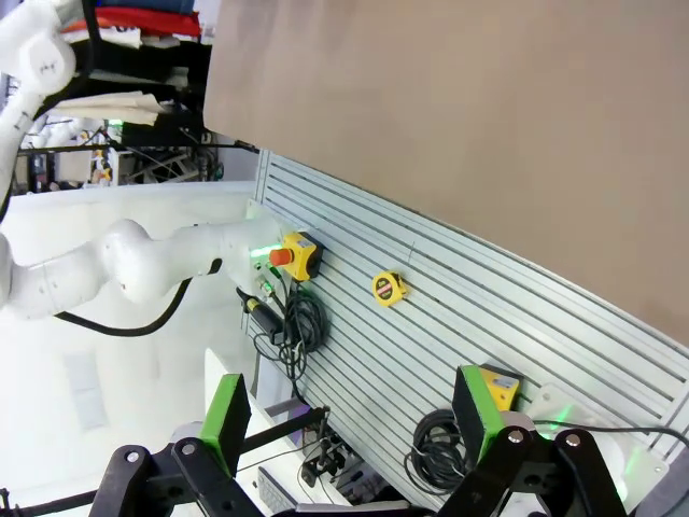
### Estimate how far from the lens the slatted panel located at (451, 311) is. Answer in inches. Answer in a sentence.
The camera is separated from the slatted panel located at (451, 311) by 24.1 inches.

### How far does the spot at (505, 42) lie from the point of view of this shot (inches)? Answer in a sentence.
The spot at (505, 42) lies at roughly 13.4 inches from the camera.

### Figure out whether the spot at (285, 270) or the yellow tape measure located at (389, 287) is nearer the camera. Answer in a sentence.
Between the yellow tape measure located at (389, 287) and the spot at (285, 270), the one closer to the camera is the yellow tape measure located at (389, 287).

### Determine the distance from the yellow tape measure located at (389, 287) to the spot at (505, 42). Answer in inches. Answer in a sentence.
A straight line from the yellow tape measure located at (389, 287) to the spot at (505, 42) would be 17.6 inches long.

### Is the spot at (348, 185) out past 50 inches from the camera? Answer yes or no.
no

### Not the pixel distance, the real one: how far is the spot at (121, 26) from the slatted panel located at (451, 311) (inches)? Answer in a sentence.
The 3D distance between the spot at (121, 26) and the slatted panel located at (451, 311) comes to 66.8 inches.

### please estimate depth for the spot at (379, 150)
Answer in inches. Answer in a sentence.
The distance from the camera to the spot at (379, 150) comes out to 19.5 inches.

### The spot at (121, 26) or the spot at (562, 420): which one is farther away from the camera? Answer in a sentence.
From the camera's viewpoint, the farther of the spot at (121, 26) and the spot at (562, 420) is the spot at (121, 26).

